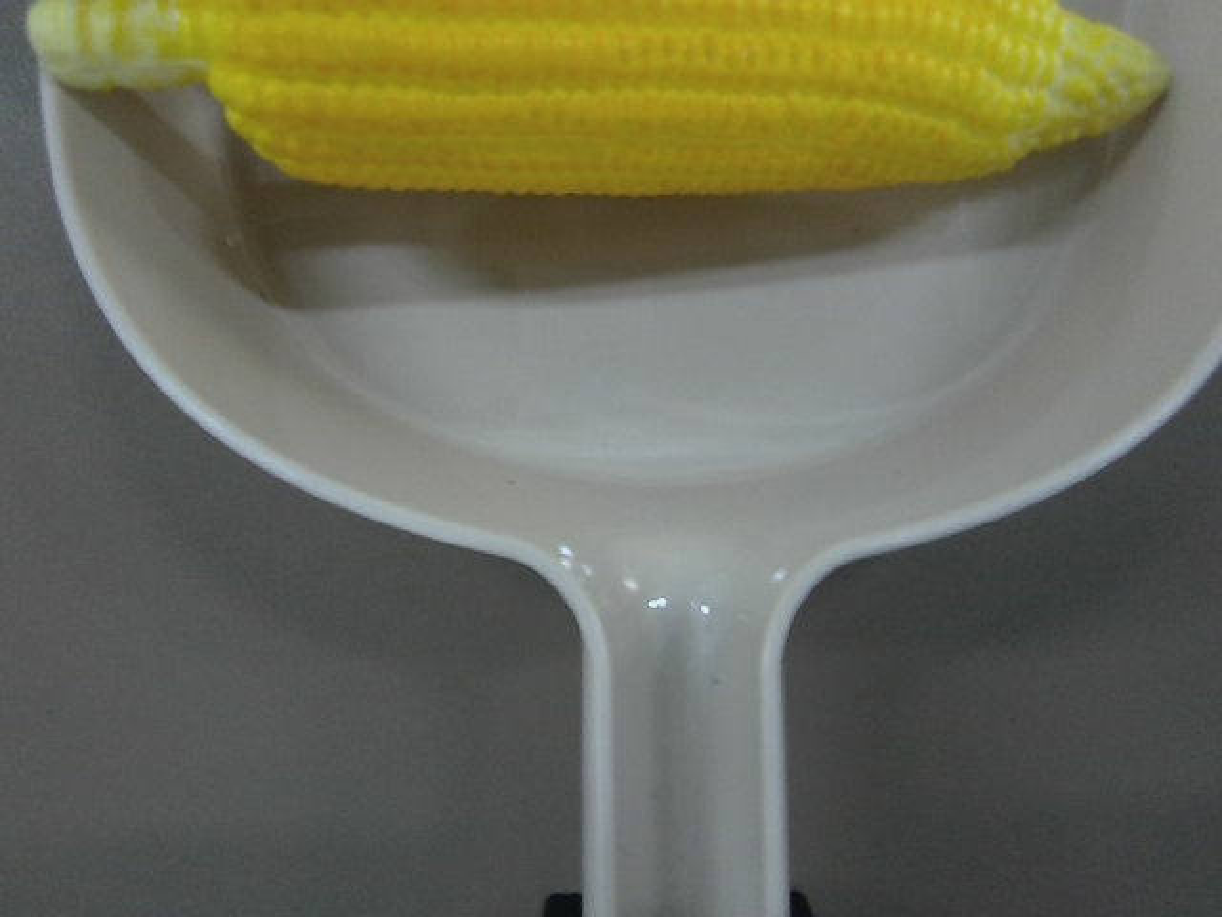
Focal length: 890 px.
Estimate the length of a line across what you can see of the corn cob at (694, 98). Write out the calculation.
Actual span: about 17.5 cm
Endpoints: (216, 98), (1156, 98)
Span in pixels = 1156 - 216 = 940 px
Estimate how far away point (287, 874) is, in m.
0.207
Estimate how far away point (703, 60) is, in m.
0.148
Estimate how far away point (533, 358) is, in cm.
19.3
